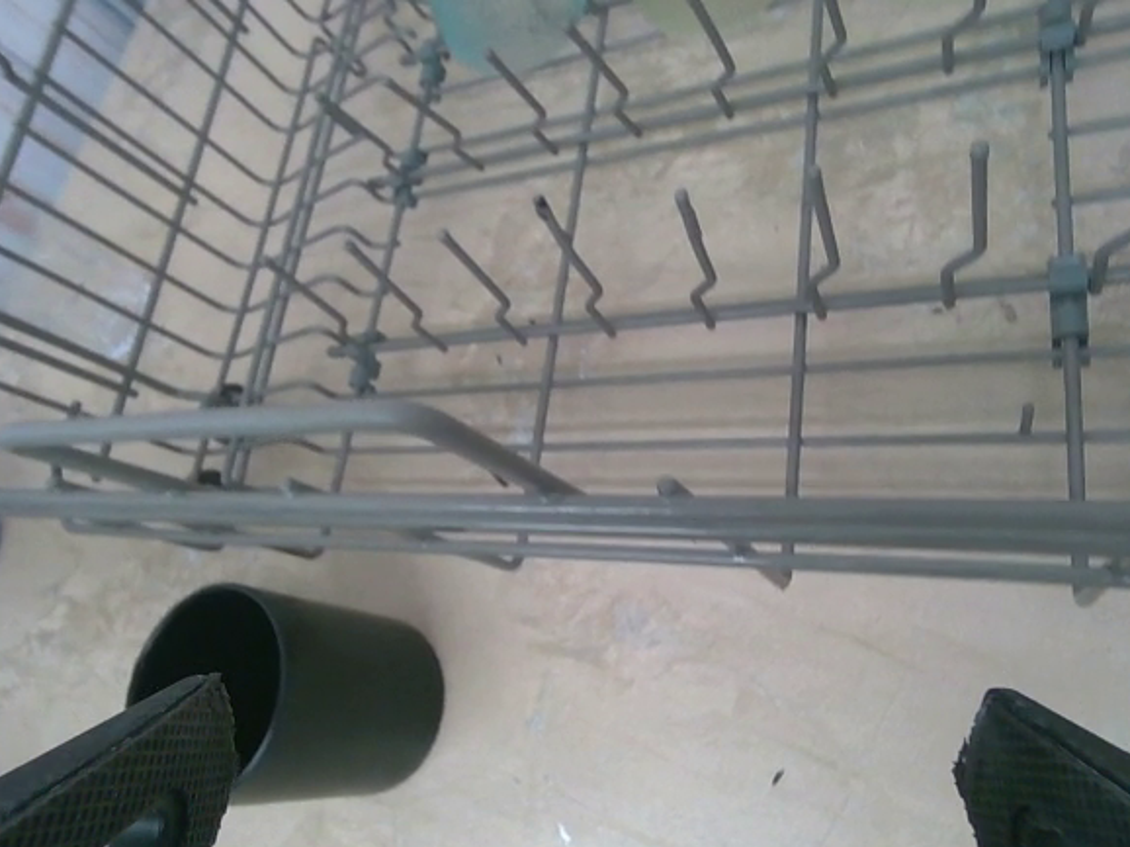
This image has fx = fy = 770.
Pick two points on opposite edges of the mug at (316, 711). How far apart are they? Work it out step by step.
True span ≈ 12.3 cm
Opposite edges: (133, 670), (435, 738)
Span in pixels = sqrt((435 - 133)^2 + (738 - 670)^2) = 310 px
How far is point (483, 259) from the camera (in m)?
0.423
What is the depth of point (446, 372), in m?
0.407
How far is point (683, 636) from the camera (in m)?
0.309
